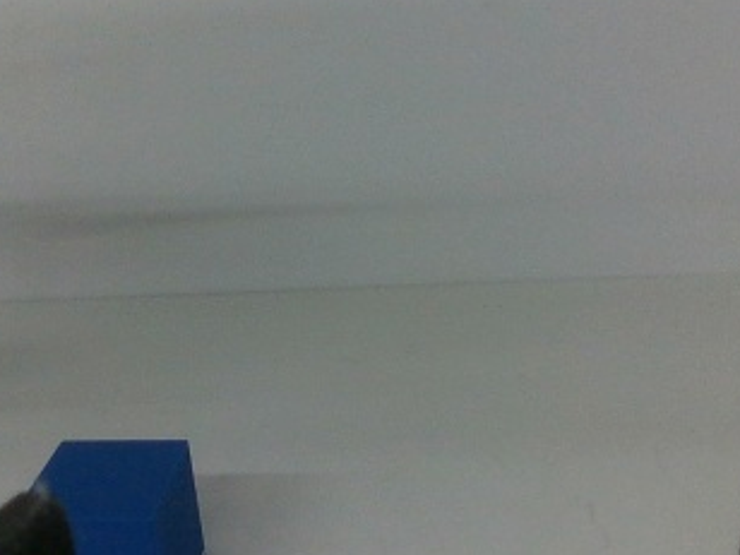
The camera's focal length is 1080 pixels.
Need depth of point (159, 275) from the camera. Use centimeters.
66.1 centimeters
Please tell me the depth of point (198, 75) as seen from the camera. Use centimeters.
61.0 centimeters
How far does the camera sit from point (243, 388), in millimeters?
554 millimeters
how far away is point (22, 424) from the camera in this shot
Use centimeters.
53.1 centimeters
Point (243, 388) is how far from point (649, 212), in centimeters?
25.6 centimeters
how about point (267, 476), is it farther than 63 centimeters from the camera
no
